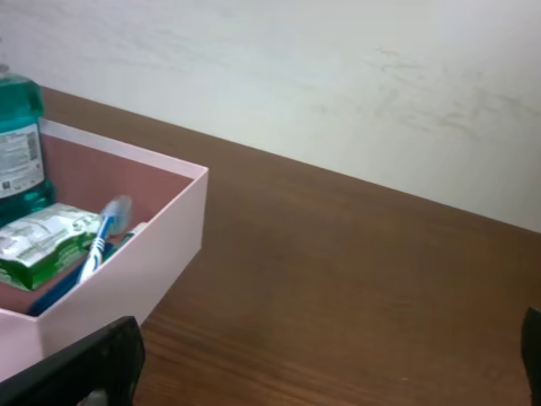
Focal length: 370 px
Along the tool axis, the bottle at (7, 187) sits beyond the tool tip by 21.2 cm.
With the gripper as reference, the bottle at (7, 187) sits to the left.
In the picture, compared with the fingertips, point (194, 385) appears lower.
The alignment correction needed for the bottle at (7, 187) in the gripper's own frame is 26.6 cm left and 4.6 cm down.
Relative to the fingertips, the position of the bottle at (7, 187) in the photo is higher.
